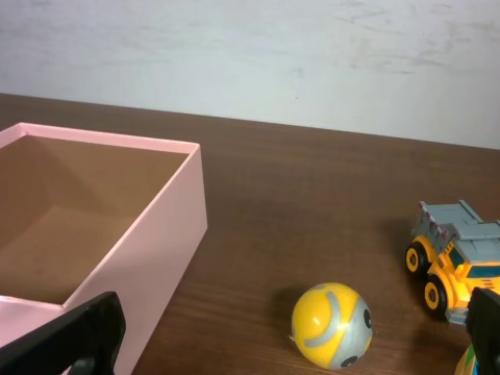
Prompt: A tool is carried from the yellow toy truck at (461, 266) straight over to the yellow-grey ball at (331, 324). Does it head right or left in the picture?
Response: left

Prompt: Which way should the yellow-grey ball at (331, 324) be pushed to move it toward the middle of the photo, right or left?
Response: left

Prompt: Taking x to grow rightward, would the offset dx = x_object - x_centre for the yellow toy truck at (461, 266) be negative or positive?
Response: positive

